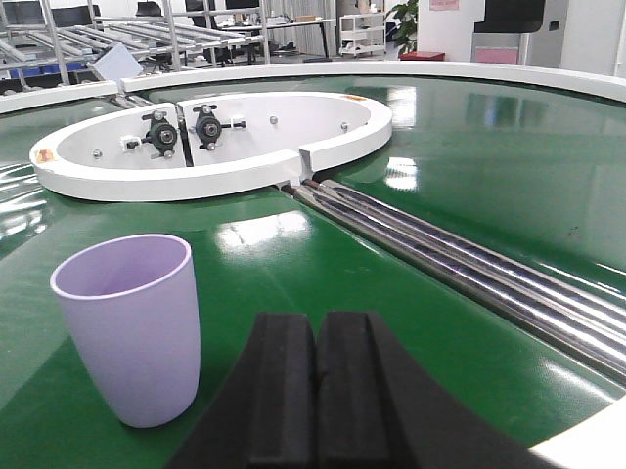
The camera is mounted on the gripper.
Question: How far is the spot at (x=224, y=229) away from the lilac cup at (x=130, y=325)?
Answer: They're about 302 mm apart.

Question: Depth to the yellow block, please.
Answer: I can't tell, because I don't see any yellow block.

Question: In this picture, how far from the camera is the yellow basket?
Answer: I don't see any yellow basket in this image.

